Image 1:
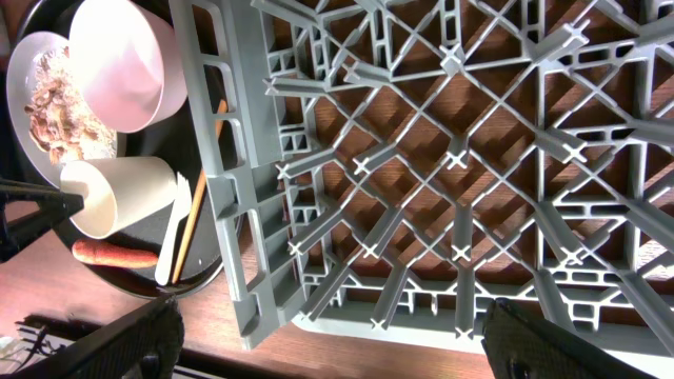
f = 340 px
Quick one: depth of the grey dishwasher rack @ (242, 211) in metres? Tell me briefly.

0.259 m or so.

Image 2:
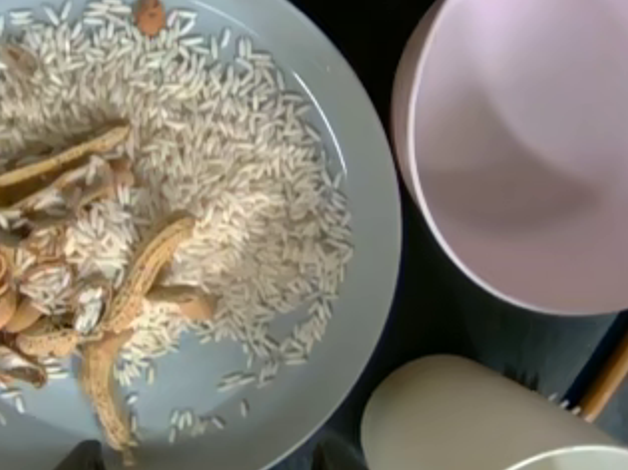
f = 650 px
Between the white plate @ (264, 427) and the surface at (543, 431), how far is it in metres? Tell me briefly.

roughly 0.096 m

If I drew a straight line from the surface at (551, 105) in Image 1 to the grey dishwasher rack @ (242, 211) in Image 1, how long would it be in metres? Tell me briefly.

Straight line: 0.233 m.

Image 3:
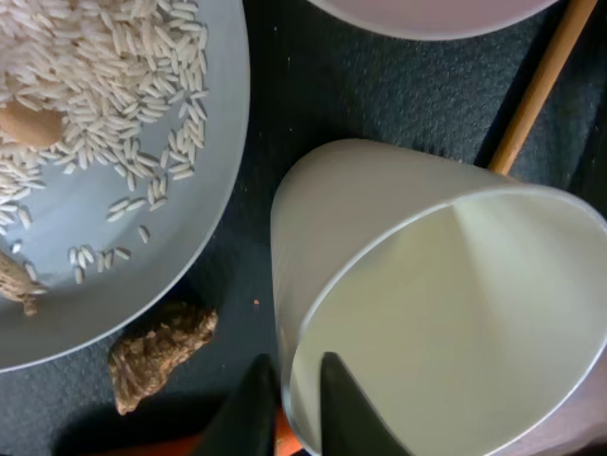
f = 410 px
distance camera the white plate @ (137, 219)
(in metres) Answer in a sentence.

Its depth is about 0.144 m.

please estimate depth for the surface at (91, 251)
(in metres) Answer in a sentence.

I'd estimate 0.145 m.

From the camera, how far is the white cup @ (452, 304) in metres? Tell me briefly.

Depth: 0.135 m.

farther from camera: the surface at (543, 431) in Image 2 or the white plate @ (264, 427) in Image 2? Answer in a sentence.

The white plate @ (264, 427) in Image 2 is deeper.

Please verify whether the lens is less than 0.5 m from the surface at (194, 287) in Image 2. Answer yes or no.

yes

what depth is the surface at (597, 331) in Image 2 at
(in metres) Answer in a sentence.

The depth is 0.272 m.

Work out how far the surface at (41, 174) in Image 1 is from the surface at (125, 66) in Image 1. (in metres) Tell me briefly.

Estimated: 0.212 m.

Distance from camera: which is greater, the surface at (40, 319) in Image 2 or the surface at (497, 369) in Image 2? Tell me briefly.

The surface at (497, 369) in Image 2.

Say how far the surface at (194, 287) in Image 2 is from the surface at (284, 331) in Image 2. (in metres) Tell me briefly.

0.044 m

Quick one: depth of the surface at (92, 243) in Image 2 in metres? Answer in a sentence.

It's about 0.188 m away.

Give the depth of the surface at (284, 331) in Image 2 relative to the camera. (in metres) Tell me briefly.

Roughly 0.237 m from the viewpoint.

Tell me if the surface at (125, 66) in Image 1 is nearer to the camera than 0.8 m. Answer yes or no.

yes

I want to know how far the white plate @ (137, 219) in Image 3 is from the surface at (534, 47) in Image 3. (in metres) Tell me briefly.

About 0.158 m, straight-line.

